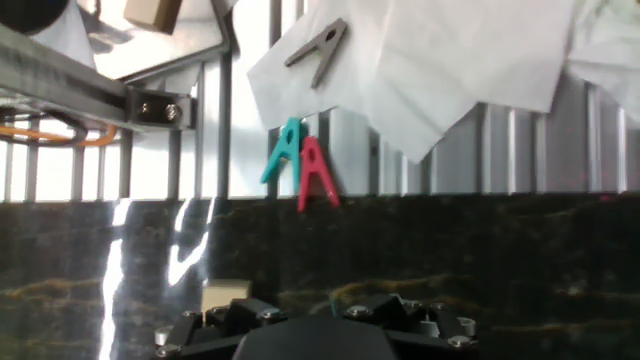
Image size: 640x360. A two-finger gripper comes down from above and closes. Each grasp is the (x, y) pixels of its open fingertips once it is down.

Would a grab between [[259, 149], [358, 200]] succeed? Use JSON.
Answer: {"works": true}

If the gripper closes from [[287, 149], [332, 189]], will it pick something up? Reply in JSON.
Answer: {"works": false, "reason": "too_narrow"}

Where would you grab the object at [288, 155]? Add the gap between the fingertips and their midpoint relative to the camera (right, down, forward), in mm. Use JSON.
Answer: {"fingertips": [[289, 112], [309, 217]], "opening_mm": 84, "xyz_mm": [-19, -9, 354]}

